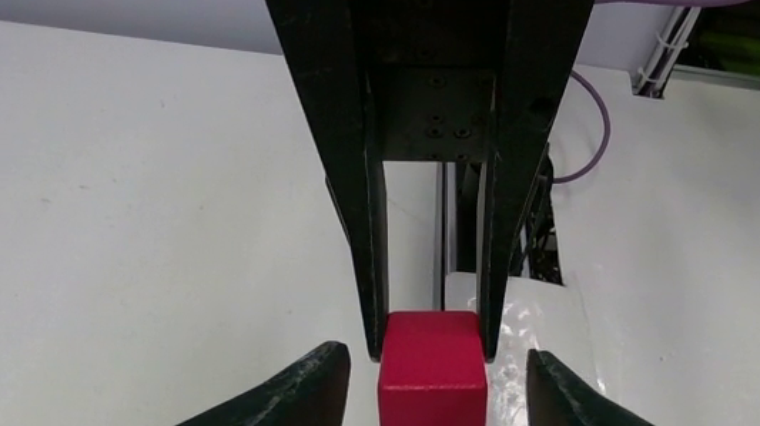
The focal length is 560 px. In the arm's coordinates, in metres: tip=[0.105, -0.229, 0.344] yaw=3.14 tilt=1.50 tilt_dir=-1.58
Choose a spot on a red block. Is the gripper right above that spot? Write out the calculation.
Red block: pixel (432, 391)
Going straight down, the gripper lands at: (431, 371)
Gap right in the image ~ 0.001 m
Gap up in the image ~ -0.006 m
Image right, in the arm's axes = (cos(yaw), sin(yaw)) = (cos(3.14), sin(3.14)) = (-1.000, 0.002)
Image up, in the arm's axes = (-sin(yaw), cos(yaw)) = (-0.002, -1.000)
Move = gap right * image right + gap up * image up = 0.001 * (-1.000, 0.002) + (-0.006) * (-0.002, -1.000) = (-0.001, 0.006) m
New position = tip + move = (0.105, -0.229) + (-0.001, 0.006) = (0.104, -0.223) m
Length of the move = sqrt((-0.001)**2 + 0.006**2) = 0.006 m
Lined up (within 0.02 m)? 0.006 < 0.02, so yes
